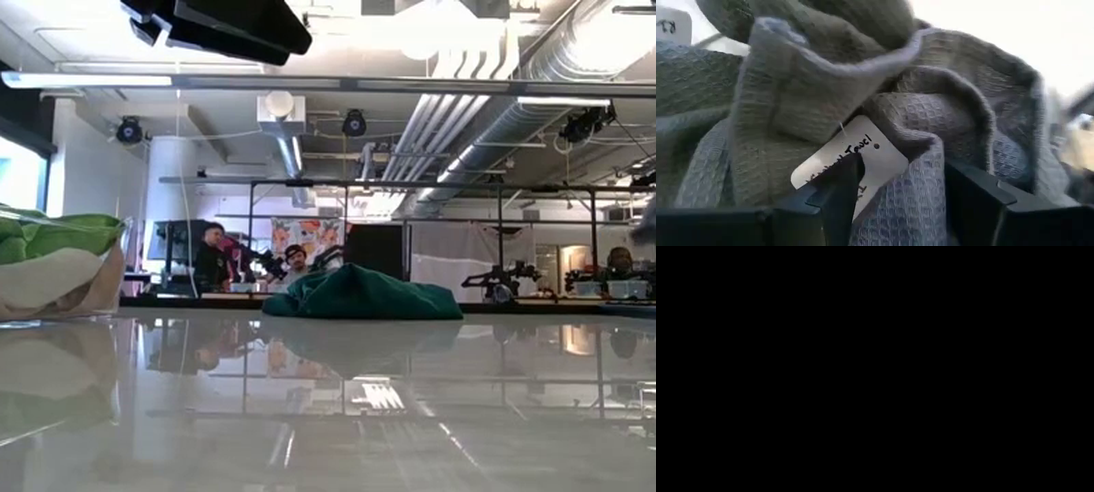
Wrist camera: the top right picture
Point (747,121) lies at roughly 8.6 centimetres from the camera.
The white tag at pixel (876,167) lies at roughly 9.8 centimetres from the camera.
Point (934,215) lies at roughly 8.0 centimetres from the camera.
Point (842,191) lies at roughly 7.3 centimetres from the camera.
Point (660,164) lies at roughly 11.8 centimetres from the camera.
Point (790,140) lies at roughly 9.5 centimetres from the camera.
